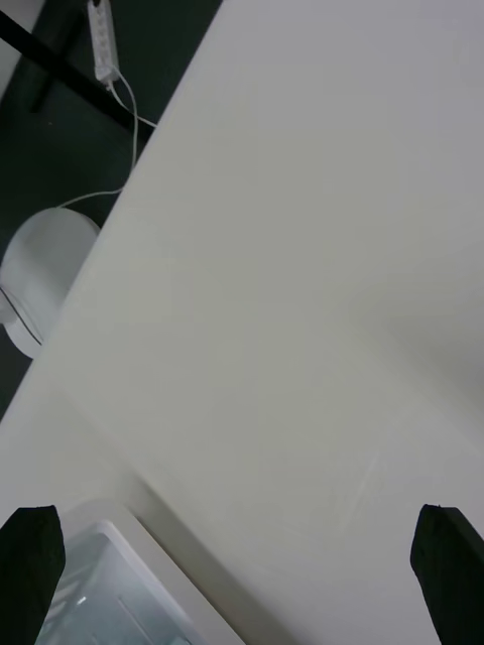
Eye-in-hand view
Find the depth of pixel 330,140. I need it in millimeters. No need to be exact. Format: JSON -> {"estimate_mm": 277}
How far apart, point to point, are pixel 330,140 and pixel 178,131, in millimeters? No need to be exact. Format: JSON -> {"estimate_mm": 133}
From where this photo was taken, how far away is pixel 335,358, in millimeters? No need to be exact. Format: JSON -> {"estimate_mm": 269}
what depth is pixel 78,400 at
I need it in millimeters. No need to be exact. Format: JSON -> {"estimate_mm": 372}
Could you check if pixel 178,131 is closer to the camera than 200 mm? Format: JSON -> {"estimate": false}
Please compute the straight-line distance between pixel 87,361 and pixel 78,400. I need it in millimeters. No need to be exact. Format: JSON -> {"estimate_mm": 39}
